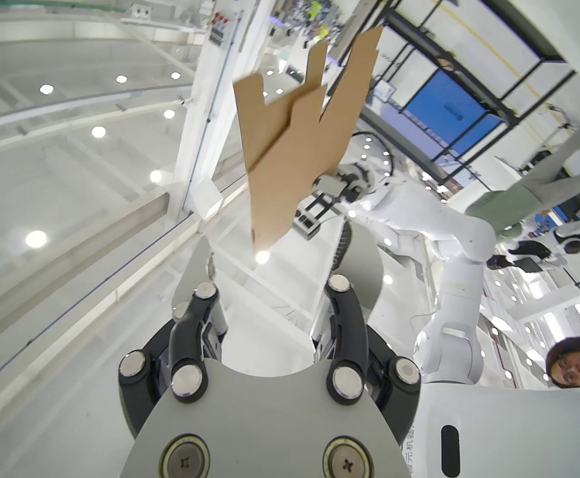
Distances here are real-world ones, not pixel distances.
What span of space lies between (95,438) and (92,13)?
6313mm

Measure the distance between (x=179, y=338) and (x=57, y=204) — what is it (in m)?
4.042

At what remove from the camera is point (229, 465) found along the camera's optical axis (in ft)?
0.150

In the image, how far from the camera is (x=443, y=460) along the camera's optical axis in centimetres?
26.9

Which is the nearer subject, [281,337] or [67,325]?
[67,325]

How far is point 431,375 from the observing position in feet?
1.375

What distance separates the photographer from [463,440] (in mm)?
272

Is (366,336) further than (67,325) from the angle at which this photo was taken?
No

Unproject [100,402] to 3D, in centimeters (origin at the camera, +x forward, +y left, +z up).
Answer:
(218.5, 176.9, -169.4)

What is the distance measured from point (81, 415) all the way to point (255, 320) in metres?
2.087

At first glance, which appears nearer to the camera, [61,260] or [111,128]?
[61,260]

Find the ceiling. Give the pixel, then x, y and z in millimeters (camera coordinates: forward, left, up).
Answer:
(89, 135), at (3597, 3095, 1768)

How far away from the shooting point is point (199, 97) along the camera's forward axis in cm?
348.9

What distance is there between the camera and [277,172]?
19.3cm

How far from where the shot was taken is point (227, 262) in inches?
144.78

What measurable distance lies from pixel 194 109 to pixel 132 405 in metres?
4.294

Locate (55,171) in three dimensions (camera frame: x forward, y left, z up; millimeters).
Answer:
(3104, 3194, 995)

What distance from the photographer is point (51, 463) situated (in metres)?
1.787
